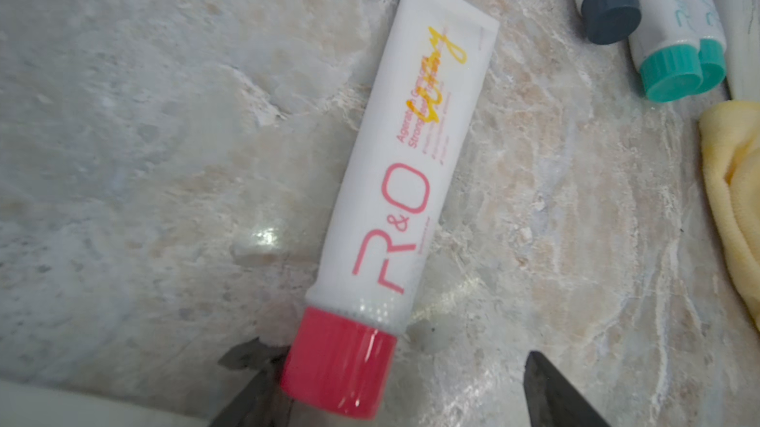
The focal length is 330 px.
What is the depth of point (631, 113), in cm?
19.6
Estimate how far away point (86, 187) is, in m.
0.089
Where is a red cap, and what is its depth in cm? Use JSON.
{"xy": [338, 362], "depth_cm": 8.2}
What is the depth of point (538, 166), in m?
0.156
